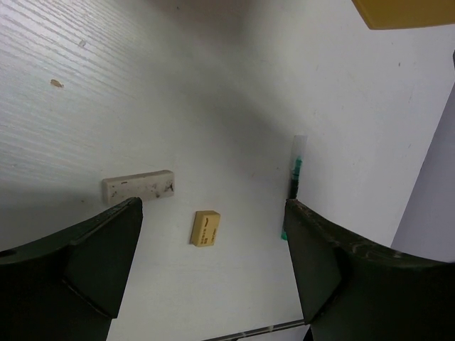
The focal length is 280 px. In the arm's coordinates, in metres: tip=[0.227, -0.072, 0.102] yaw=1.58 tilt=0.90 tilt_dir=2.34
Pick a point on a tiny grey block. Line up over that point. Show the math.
Tiny grey block: pixel (157, 185)
Where the gripper would land: (135, 167)
Gap right in the image ~ 0.012 m
Gap up in the image ~ -0.014 m
Image right, in the arm's axes = (cos(yaw), sin(yaw)) = (cos(1.58), sin(1.58)) = (-0.009, 1.000)
Image up, in the arm's axes = (-sin(yaw), cos(yaw)) = (-1.000, -0.009)
Move = gap right * image right + gap up * image up = 0.012 * (-0.009, 1.000) + (-0.014) * (-1.000, -0.009) = (0.014, 0.012) m
New position = tip + move = (0.227, -0.072) + (0.014, 0.012) = (0.241, -0.060) m
Distance to move = sqrt(0.014**2 + 0.012**2) = 0.018 m
Lined up before the move (within 0.02 m)? 0.018 < 0.02, so yes
